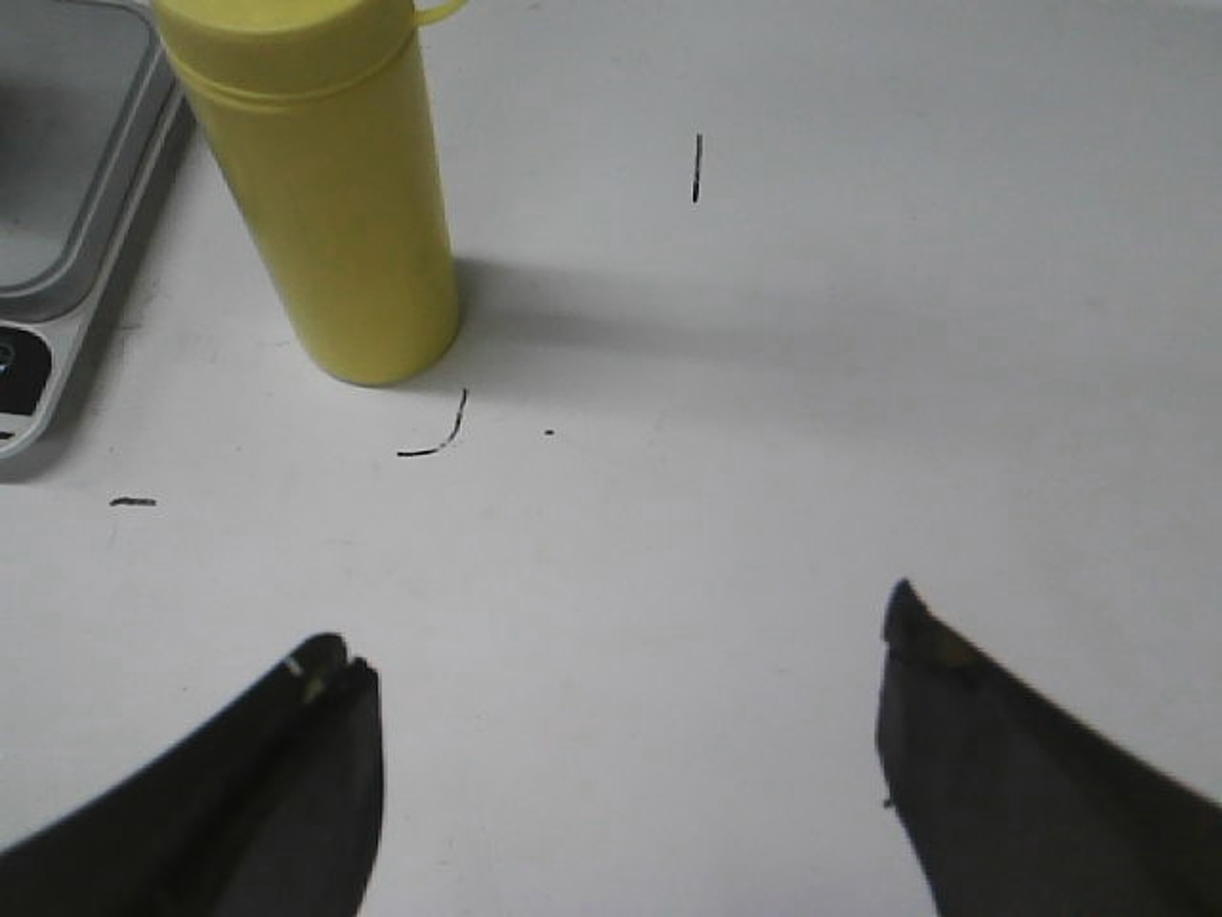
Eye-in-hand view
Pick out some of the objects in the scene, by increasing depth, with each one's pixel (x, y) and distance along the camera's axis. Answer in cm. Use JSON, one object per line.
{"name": "yellow bottle", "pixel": [314, 113], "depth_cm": 23.7}
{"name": "gray kitchen scale", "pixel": [90, 100], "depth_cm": 36.4}

